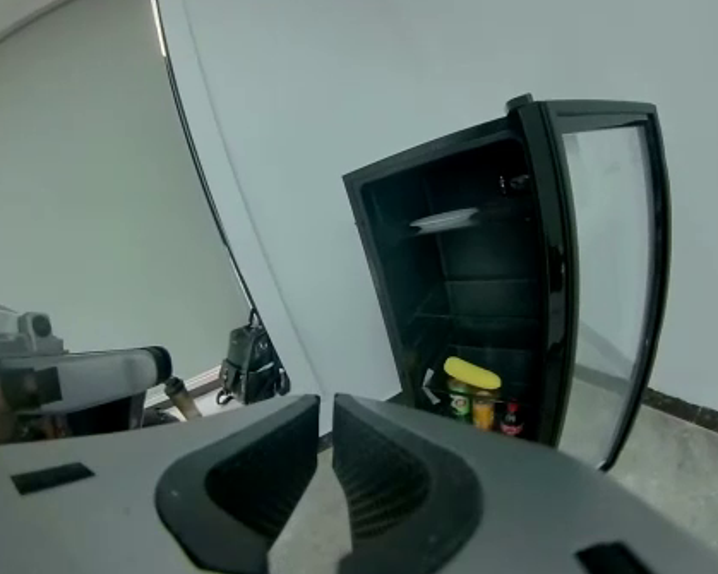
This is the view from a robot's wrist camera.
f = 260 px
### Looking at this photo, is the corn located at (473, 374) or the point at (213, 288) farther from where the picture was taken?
point at (213, 288)

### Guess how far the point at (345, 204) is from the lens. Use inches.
37.1

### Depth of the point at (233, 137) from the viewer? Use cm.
74.1

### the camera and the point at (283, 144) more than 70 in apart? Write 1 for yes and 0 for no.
0

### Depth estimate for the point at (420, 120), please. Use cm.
99.9

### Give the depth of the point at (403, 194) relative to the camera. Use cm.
63.9

